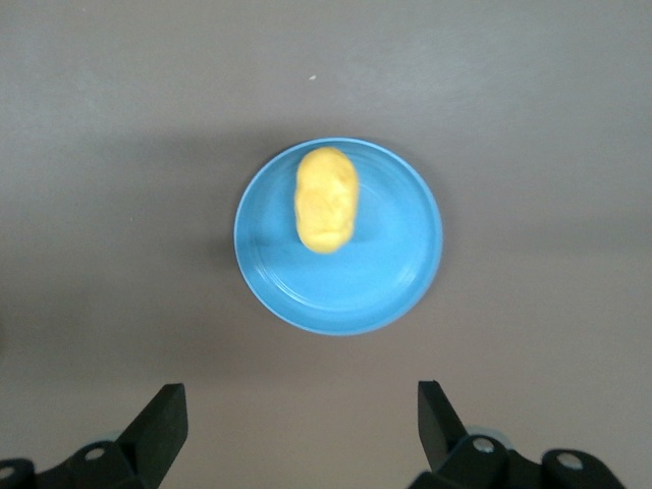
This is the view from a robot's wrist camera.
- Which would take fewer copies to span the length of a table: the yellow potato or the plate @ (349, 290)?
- the plate
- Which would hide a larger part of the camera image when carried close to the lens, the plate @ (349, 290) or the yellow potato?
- the plate
